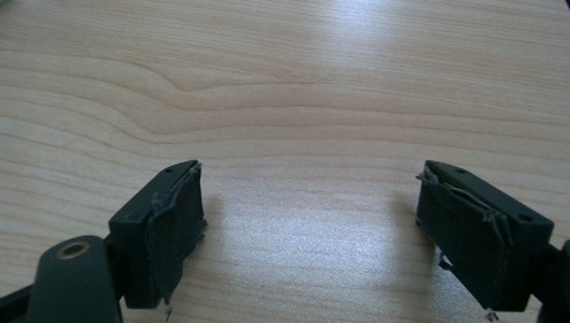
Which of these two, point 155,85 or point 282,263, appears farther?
point 155,85

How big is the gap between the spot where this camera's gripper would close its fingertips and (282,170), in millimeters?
11

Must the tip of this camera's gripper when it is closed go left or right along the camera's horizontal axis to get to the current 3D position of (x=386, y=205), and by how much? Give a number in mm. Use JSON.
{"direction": "right", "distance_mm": 30}

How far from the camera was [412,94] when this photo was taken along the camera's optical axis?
0.134 metres

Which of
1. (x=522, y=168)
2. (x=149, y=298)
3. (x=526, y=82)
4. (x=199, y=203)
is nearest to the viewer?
(x=149, y=298)

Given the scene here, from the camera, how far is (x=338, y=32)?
15.4 centimetres

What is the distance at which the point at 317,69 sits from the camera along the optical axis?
14.2cm

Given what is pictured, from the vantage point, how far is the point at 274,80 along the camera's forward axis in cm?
13.9

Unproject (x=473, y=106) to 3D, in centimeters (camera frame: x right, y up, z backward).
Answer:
(8.6, 2.4, -13.1)

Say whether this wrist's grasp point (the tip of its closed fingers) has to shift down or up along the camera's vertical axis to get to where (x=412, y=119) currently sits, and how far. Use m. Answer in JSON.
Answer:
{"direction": "up", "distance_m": 0.025}

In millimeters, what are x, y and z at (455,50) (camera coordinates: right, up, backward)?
(87, 56, -148)

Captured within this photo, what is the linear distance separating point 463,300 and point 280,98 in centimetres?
10.2

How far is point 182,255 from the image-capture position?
0.259 feet

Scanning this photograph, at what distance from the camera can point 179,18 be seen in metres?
0.161

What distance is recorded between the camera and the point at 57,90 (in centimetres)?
13.7

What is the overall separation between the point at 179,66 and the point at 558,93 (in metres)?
0.180

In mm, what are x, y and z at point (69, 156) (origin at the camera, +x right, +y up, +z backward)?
(-89, 2, -121)

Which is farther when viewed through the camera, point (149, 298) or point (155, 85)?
point (155, 85)

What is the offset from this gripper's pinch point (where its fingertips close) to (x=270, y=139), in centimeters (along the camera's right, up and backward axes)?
(-1.5, 1.6, -1.2)

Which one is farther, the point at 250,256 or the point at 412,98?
the point at 412,98

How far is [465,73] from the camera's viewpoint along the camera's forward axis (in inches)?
5.54

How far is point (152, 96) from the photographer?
13.5cm

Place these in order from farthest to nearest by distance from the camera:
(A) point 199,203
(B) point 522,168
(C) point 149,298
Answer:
(B) point 522,168
(A) point 199,203
(C) point 149,298

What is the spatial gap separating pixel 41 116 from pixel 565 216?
21.9 cm

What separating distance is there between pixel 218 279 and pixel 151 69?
0.105 metres

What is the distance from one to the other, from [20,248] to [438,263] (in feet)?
0.484

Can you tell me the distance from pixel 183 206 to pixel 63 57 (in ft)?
0.416
